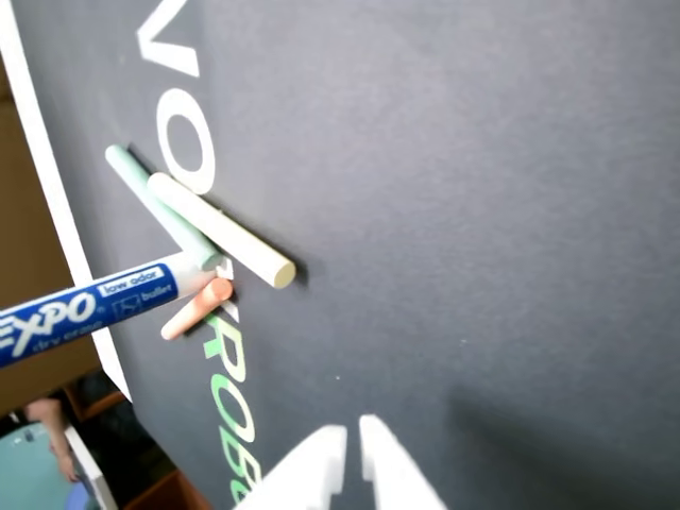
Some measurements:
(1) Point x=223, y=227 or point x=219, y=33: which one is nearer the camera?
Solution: Point x=219, y=33
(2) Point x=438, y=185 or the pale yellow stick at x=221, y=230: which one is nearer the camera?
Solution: Point x=438, y=185
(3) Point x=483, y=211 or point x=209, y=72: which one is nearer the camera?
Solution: Point x=483, y=211
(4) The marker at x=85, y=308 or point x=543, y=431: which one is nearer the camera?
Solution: Point x=543, y=431
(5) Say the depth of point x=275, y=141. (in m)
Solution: 0.107 metres
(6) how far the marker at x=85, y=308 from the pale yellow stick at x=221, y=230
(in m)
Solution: 0.053 metres
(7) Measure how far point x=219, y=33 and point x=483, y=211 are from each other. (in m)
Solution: 0.091 metres
